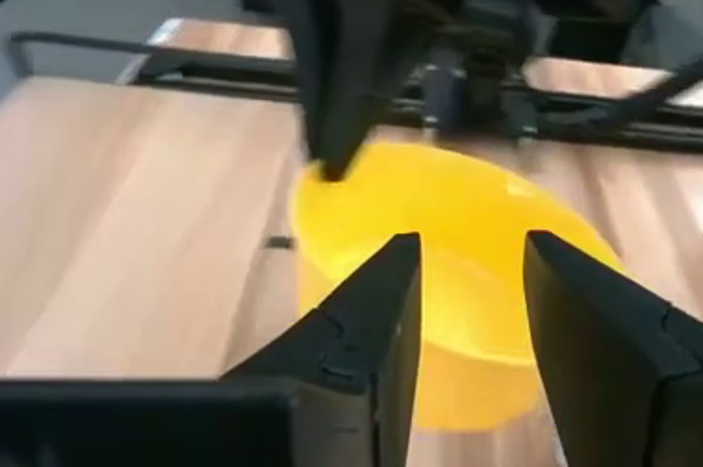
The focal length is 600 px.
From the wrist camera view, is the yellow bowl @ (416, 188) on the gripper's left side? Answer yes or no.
Yes.
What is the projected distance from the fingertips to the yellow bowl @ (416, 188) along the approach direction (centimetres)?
12.7 centimetres.
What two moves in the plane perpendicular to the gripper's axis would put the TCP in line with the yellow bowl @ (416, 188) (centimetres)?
Left by 1.3 centimetres and down by 3.8 centimetres.
